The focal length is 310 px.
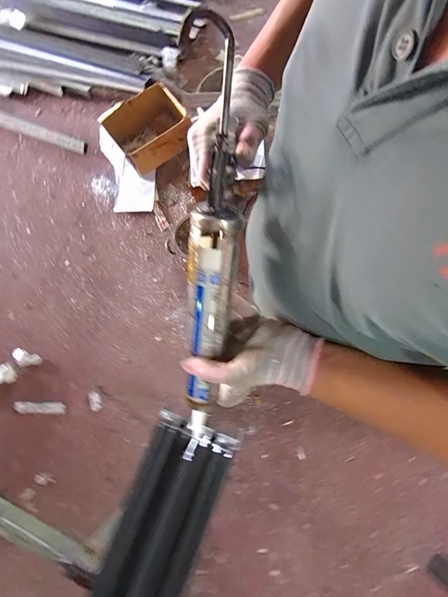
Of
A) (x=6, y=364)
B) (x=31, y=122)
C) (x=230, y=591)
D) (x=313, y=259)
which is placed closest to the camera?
(x=313, y=259)

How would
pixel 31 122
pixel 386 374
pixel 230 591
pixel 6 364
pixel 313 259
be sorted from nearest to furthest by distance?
pixel 313 259 < pixel 386 374 < pixel 230 591 < pixel 6 364 < pixel 31 122

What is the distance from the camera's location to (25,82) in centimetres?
182.0

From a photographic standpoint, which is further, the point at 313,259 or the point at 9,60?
the point at 9,60

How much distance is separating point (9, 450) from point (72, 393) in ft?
1.123

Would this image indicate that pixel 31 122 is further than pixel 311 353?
Yes

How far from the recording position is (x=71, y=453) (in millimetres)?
1372

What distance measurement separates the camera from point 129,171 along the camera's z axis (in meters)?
1.650

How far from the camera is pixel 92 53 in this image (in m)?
1.843

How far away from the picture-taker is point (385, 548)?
1.224 meters

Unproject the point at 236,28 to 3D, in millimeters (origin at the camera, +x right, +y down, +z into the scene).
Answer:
(81, -1704, 1938)

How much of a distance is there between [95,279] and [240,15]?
1948 millimetres

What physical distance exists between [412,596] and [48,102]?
9.829ft

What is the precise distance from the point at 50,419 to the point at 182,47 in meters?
2.145

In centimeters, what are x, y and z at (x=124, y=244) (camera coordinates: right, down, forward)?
(-51.1, -27.7, 157.9)

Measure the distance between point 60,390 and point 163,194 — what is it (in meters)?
1.114

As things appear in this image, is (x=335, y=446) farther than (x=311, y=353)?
Yes

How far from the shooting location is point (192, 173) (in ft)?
4.057

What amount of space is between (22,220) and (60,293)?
18.98 inches

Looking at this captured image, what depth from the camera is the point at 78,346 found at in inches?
59.17

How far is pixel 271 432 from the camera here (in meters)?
1.349

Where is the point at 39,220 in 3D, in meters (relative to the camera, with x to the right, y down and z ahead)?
(-0.994, -0.422, 1.654)

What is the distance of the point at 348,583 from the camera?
1.225 meters
